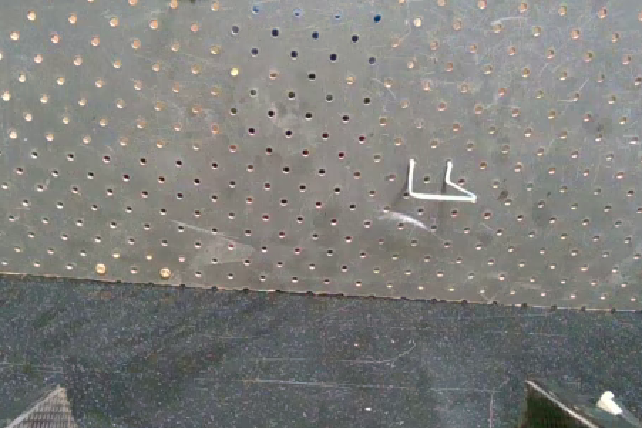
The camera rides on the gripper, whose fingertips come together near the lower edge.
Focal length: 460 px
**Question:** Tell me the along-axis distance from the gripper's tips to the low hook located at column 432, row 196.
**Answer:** 254 mm.

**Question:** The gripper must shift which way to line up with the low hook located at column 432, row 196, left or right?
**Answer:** Right.

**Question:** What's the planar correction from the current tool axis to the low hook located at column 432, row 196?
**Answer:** 93 mm right, then 47 mm down.

